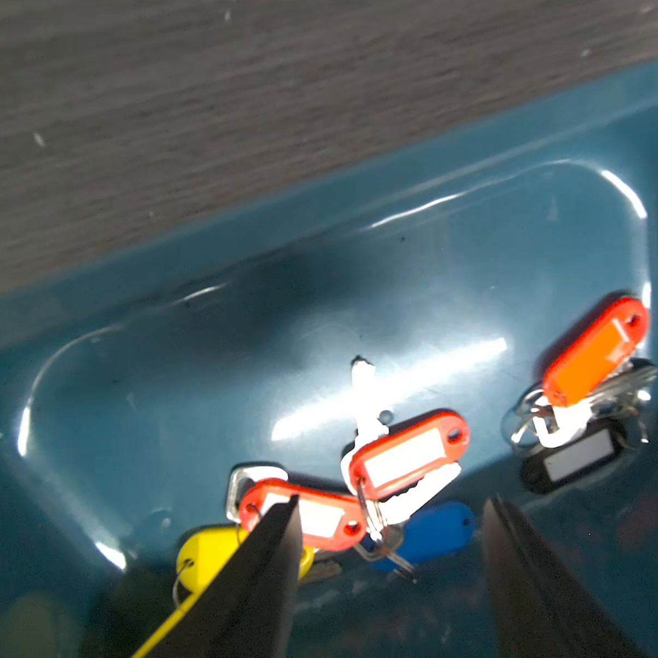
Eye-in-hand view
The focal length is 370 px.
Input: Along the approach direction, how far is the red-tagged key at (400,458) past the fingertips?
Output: 1.4 in
